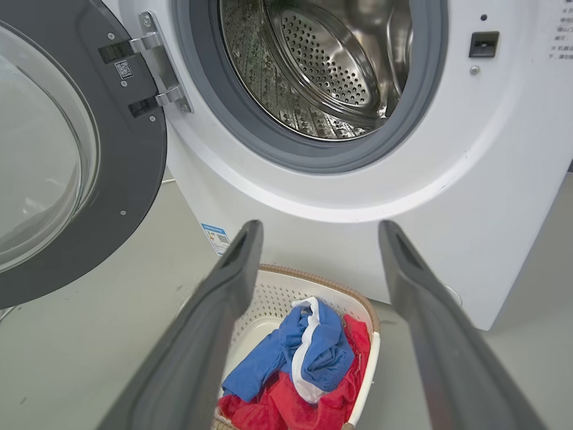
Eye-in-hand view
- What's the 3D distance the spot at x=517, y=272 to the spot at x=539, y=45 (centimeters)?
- approx. 28.9 cm
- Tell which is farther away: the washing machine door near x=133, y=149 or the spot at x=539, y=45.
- the washing machine door near x=133, y=149
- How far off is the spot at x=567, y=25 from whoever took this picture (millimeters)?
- approx. 196 mm
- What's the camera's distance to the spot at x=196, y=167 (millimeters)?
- approx. 546 mm
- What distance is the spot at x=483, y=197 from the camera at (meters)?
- approx. 0.322 m
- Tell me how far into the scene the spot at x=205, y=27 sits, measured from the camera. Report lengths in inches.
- approx. 16.2 in
